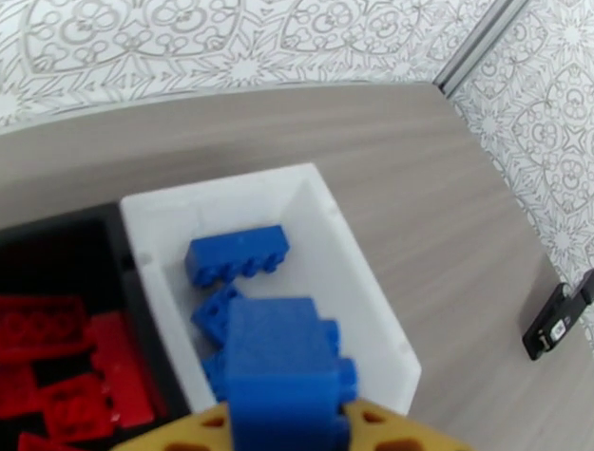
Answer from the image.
depth from camera for the spot at pixel <78, 227>
~6.7 inches
depth from camera for the spot at pixel <358, 107>
~16.9 inches
depth from camera for the spot at pixel <385, 71>
~19.8 inches
depth from camera for the spot at pixel <562, 57>
~16.4 inches
depth from camera for the spot at pixel <11, 89>
~9.9 inches
depth from camera for the spot at pixel <126, 402>
~6.9 inches
